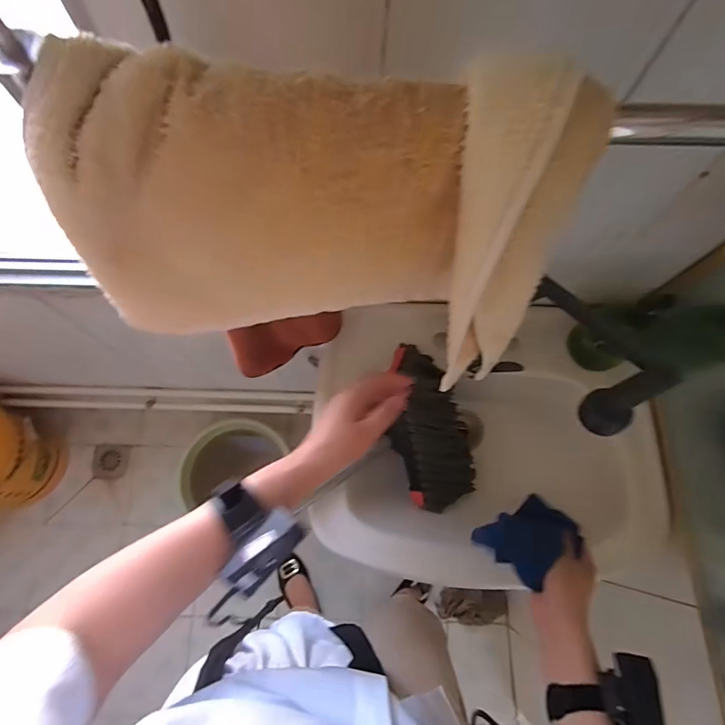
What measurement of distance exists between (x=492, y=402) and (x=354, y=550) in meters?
0.38

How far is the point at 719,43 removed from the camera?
0.36 m

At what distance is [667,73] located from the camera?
1.283ft

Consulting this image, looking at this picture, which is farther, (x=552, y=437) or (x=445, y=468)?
(x=552, y=437)

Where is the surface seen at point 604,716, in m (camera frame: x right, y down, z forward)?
(0.207, 0.305, 0.366)

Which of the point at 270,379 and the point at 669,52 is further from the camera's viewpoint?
the point at 270,379

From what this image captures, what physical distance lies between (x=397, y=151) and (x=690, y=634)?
0.73 meters

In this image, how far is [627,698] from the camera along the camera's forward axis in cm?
37.3

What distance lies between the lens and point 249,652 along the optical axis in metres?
0.42

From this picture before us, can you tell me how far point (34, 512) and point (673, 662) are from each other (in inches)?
61.85

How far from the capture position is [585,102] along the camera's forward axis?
176mm

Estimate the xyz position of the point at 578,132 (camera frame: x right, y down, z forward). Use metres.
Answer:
(0.088, -0.094, 0.181)

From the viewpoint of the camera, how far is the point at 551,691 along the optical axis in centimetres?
40.8

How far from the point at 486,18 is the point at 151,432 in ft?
4.66

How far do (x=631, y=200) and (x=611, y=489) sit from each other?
425mm

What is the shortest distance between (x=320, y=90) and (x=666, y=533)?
729 mm

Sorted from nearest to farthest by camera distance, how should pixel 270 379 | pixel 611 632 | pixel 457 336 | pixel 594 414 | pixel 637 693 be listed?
pixel 457 336
pixel 637 693
pixel 594 414
pixel 611 632
pixel 270 379

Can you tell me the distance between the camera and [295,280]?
0.920ft

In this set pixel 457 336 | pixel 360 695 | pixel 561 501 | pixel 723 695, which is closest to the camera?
pixel 457 336

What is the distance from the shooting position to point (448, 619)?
49.73 inches

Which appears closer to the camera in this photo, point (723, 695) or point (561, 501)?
point (723, 695)

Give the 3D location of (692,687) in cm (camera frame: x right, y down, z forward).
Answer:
(42.8, 42.4, 56.1)

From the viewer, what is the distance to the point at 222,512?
0.35 meters
